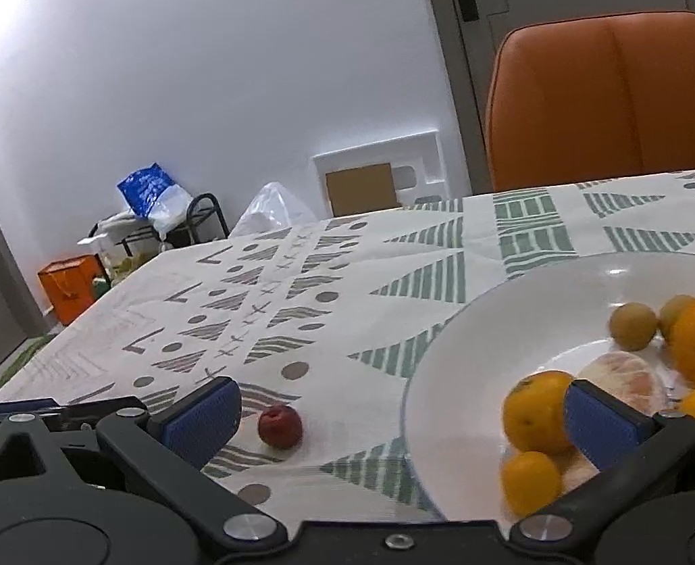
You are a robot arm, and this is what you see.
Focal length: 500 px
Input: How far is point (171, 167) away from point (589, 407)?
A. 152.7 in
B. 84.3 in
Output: B. 84.3 in
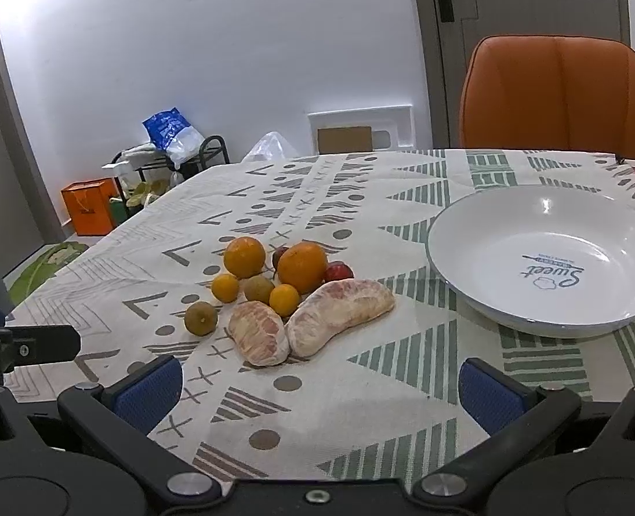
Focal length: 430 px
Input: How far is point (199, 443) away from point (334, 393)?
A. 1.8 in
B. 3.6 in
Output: B. 3.6 in
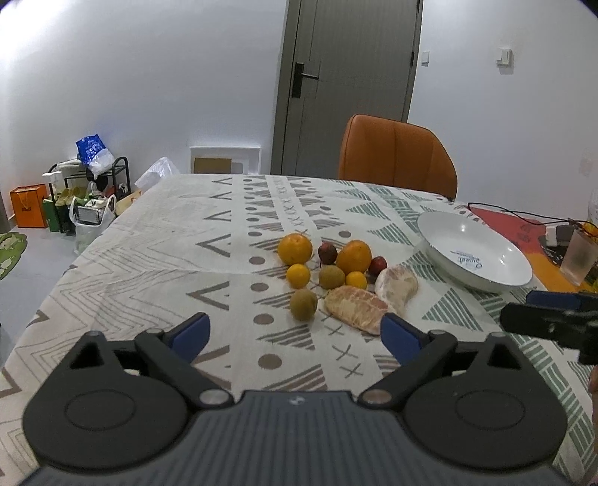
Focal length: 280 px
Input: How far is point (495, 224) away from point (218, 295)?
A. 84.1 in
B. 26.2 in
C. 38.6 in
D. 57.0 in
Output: B. 26.2 in
